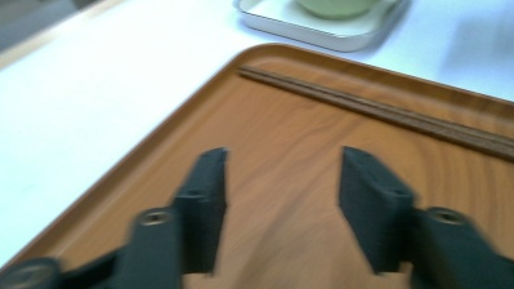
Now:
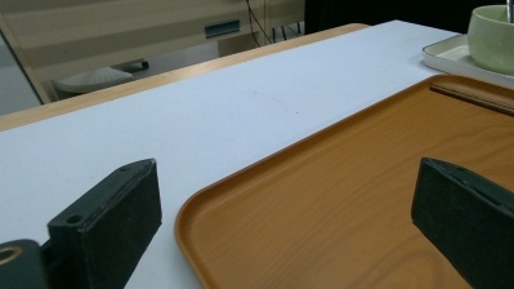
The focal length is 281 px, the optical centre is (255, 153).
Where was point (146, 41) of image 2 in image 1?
out of view
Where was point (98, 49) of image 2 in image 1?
out of view
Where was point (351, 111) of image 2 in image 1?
[117, 154]
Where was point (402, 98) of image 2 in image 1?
[194, 108]
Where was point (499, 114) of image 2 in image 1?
[318, 104]
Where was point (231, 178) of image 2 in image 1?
out of view
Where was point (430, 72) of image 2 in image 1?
[250, 38]
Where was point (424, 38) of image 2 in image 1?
out of view
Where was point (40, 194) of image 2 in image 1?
out of view
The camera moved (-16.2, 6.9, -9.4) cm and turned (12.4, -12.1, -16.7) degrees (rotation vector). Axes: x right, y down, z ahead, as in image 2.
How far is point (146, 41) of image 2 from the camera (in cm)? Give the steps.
In image 1: out of view, so can't triangulate
Depth ≈ 128.3 cm
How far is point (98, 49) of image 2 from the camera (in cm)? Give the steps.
In image 1: out of view, so can't triangulate
Depth ≈ 119.0 cm
